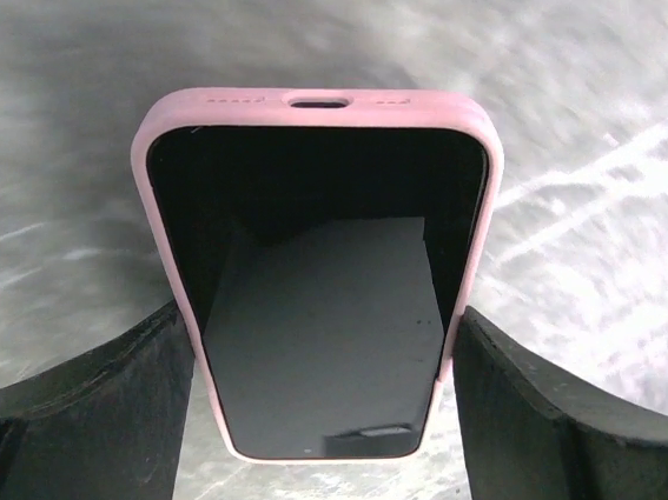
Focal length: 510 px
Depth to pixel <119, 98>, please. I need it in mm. Maybe 110 millimeters.
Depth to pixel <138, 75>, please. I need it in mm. Maybe 108 millimeters.
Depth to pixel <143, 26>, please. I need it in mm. Maybe 103 millimeters.
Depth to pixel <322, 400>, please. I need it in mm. Maybe 161 millimeters.
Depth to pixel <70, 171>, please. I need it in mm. Maybe 116 millimeters.
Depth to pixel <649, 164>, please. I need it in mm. Maybe 190 millimeters.
